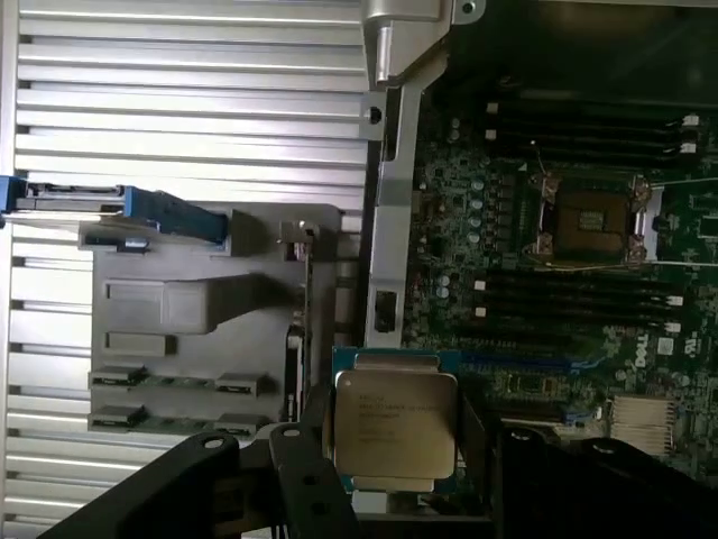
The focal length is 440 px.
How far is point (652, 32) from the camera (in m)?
0.229
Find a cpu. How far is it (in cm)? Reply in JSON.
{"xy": [395, 431], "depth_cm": 13.5}
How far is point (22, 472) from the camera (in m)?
0.408
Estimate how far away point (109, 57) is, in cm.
38.8
